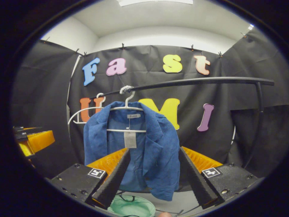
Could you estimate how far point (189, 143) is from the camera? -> It's 0.752 meters away.
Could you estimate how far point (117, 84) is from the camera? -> It's 0.780 meters away.
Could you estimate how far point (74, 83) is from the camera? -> It's 0.749 meters away.
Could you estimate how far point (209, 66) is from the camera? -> It's 0.756 meters away.
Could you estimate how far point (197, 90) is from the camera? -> It's 0.746 meters away.
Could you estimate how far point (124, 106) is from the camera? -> It's 0.330 meters away.
